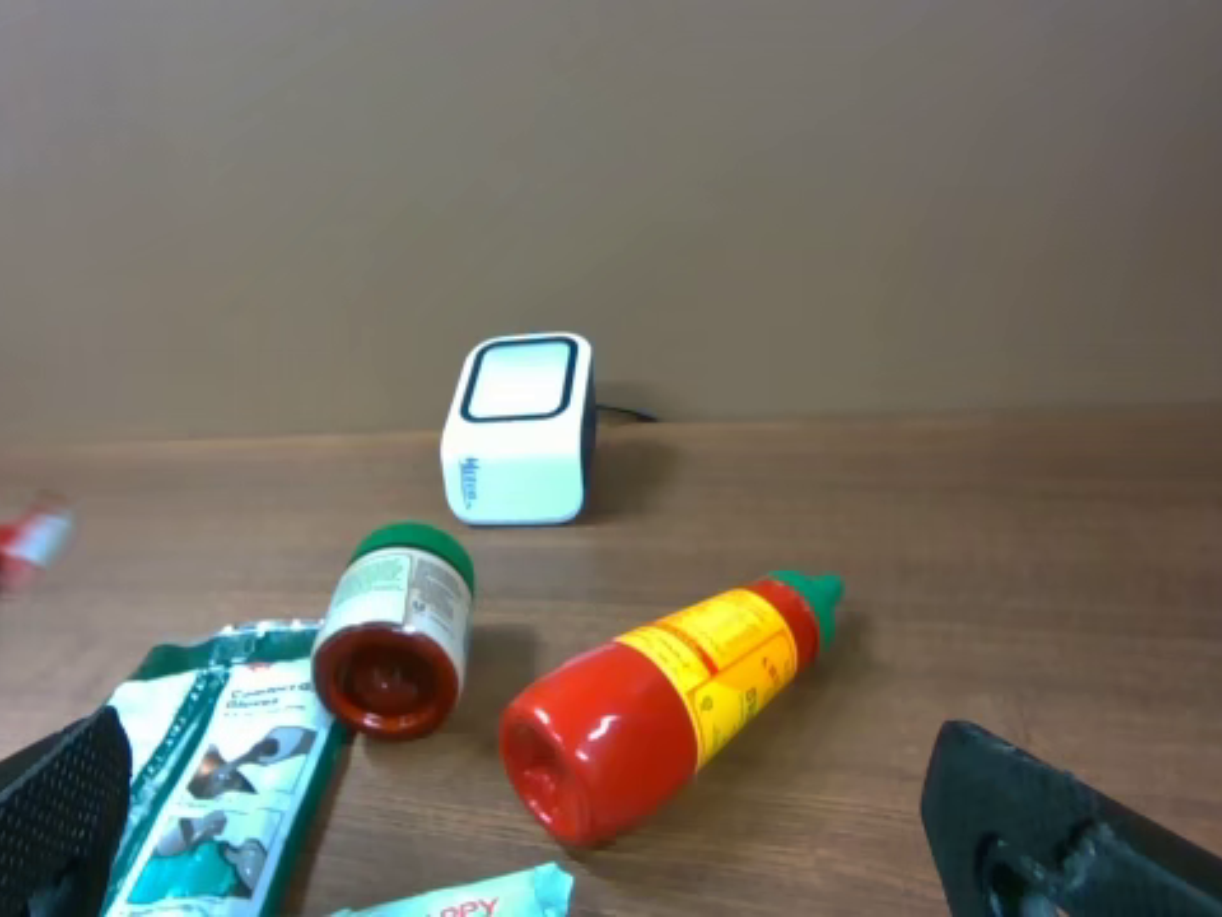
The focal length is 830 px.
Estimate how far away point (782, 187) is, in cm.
53.5
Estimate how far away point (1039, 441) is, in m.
0.516
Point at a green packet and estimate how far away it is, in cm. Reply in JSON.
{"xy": [238, 739], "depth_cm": 35.7}
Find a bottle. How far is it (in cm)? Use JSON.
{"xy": [617, 727], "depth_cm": 27.6}
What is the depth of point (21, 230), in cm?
70.3
